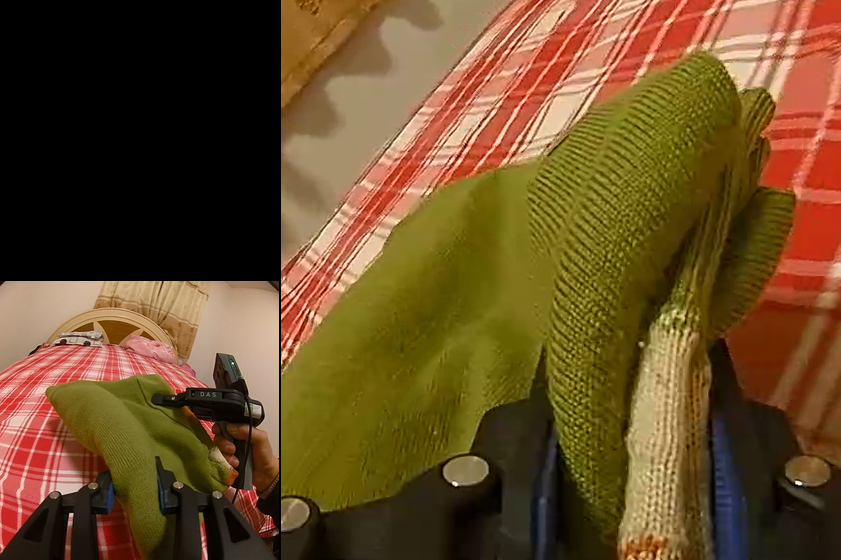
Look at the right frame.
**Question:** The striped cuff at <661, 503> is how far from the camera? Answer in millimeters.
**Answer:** 82 mm.

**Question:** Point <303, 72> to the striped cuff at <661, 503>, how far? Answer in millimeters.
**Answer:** 1535 mm.

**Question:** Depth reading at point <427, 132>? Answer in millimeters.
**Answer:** 679 mm.

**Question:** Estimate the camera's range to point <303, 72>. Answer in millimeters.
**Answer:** 1349 mm.

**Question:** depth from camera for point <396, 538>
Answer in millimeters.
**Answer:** 72 mm.

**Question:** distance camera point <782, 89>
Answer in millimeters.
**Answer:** 295 mm.

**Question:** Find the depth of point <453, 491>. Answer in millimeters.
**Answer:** 81 mm.

